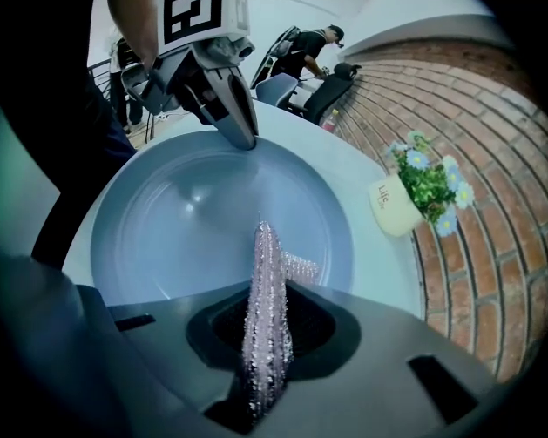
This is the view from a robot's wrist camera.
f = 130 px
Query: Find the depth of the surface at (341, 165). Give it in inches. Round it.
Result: Approximately 11 in
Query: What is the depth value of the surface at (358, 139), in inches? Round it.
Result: Approximately 24 in
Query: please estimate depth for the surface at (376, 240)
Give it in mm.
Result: Approximately 195 mm
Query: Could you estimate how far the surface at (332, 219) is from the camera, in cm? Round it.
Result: Approximately 15 cm
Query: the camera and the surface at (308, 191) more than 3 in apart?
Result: Yes
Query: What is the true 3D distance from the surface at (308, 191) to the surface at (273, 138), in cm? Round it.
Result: Approximately 15 cm
